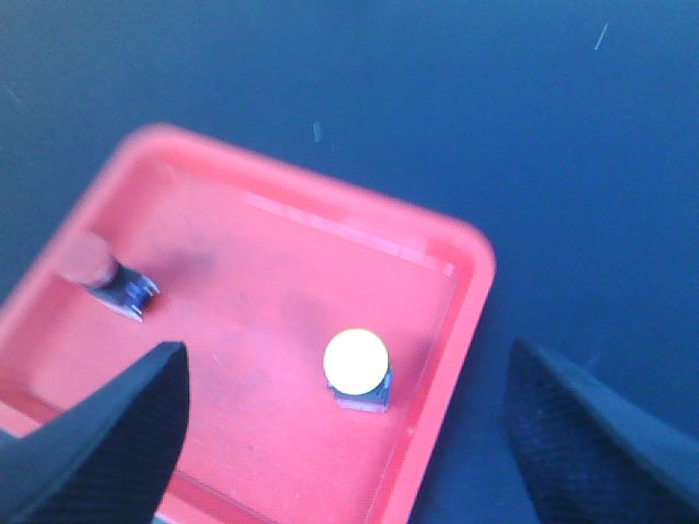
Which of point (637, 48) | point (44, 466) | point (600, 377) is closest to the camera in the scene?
point (44, 466)

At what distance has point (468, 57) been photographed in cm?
53.9

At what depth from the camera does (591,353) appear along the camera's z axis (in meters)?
0.390

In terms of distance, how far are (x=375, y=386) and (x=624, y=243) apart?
24.2cm

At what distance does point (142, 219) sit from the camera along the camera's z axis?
482mm

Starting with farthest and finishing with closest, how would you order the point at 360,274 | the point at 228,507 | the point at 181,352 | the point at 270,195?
the point at 270,195
the point at 360,274
the point at 228,507
the point at 181,352

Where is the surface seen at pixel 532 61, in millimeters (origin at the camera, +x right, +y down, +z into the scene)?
(177, -177, 527)

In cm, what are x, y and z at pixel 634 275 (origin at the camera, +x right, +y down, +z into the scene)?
(21.6, 2.4, 41.4)

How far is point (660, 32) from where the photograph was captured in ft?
1.727

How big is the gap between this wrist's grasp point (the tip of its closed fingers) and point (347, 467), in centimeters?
27.5

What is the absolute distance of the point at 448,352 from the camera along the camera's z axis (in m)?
0.368

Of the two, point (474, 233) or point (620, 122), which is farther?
point (620, 122)

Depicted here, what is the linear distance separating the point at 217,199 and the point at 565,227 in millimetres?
296

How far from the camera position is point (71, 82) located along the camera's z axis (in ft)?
1.912

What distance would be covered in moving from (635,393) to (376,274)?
7.86 inches

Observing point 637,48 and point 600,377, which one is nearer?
point 600,377

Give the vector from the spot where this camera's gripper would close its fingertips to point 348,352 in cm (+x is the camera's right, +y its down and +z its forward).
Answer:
(0.0, 3.6, 20.8)

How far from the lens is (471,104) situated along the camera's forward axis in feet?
1.676

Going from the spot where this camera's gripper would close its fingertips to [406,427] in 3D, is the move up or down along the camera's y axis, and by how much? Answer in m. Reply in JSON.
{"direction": "down", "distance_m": 0.093}

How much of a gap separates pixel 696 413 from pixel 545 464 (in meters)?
0.338

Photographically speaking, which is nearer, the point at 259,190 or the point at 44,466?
the point at 44,466

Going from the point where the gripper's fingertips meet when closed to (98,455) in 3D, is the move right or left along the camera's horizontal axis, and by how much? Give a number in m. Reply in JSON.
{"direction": "left", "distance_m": 0.035}

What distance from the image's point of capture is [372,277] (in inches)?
16.99

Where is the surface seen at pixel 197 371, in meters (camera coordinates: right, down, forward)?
(-0.114, 0.096, 0.409)

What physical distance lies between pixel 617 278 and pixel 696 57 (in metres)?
0.252

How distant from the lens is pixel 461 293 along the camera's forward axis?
0.400 meters

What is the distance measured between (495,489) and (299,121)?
355mm
